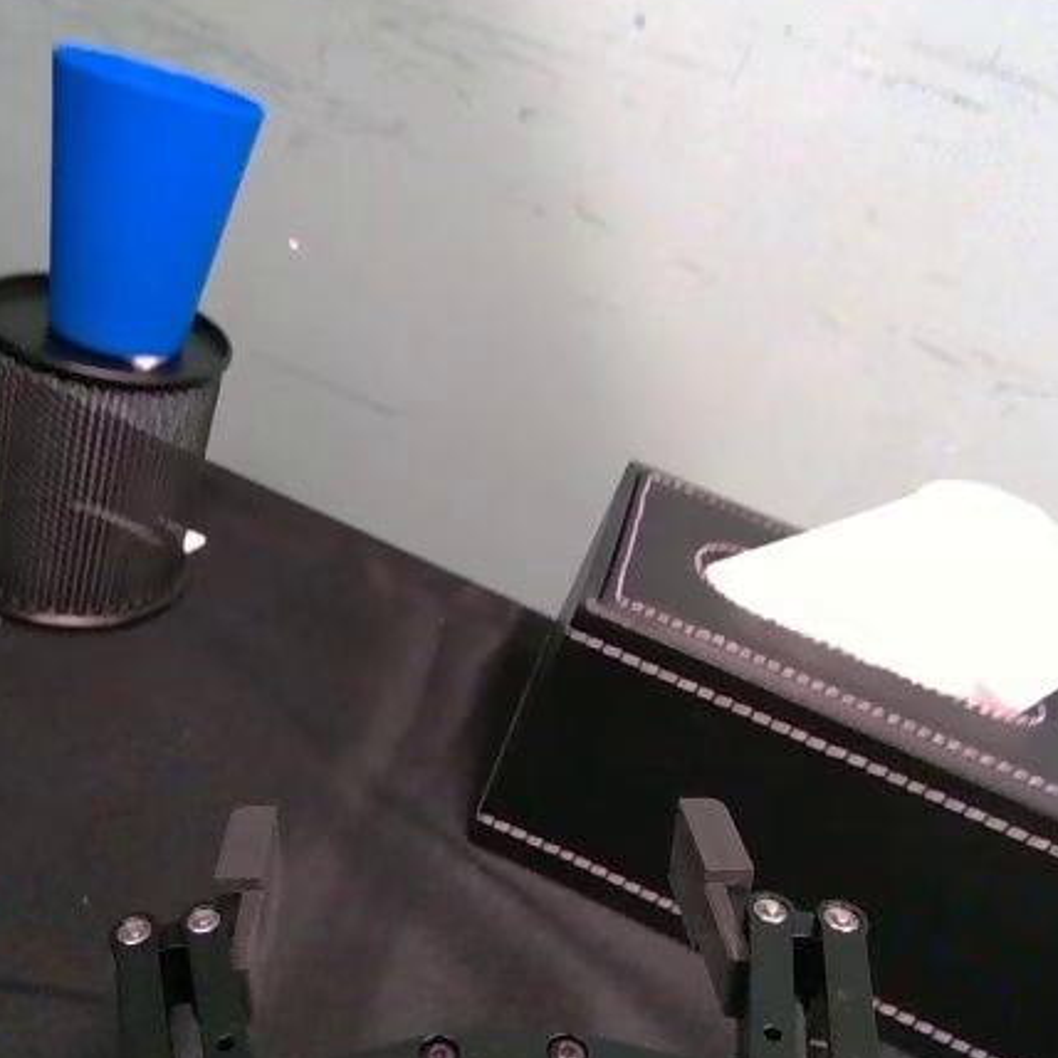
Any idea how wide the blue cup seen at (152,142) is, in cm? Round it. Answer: 5 centimeters.
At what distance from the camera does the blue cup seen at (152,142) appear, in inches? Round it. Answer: 11 inches.
